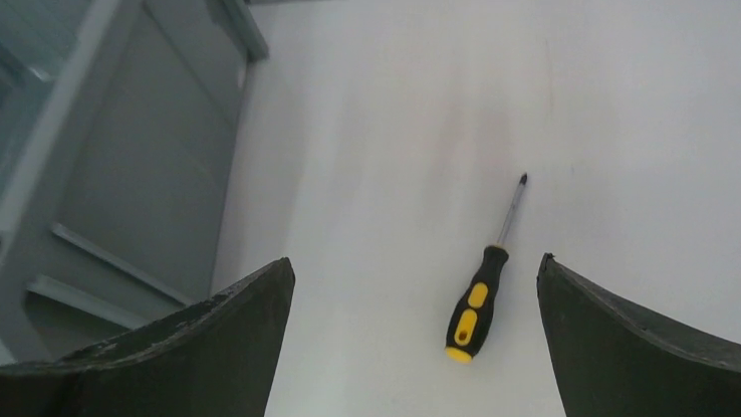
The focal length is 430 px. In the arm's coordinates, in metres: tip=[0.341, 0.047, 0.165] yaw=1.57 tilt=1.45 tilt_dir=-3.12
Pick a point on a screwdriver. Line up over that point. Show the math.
Screwdriver: pixel (469, 327)
Spot straight below the gripper: (450, 372)
Gap right in the image: about 0.015 m
Gap up in the image: about 0.021 m
Image right, in the arm's axes = (cos(yaw), sin(yaw)) = (cos(1.57), sin(1.57)) = (0.001, 1.000)
Image up, in the arm's axes = (-sin(yaw), cos(yaw)) = (-1.000, 0.001)
Move = gap right * image right + gap up * image up = 0.015 * (0.001, 1.000) + 0.021 * (-1.000, 0.001) = (-0.021, 0.015) m
New position = tip + move = (0.341, 0.047) + (-0.021, 0.015) = (0.320, 0.062) m
Distance to move = sqrt((-0.021)^2 + 0.015^2) = 0.026 m
Lined up before the move (within 0.02 m)? 0.026 >= 0.02, so no
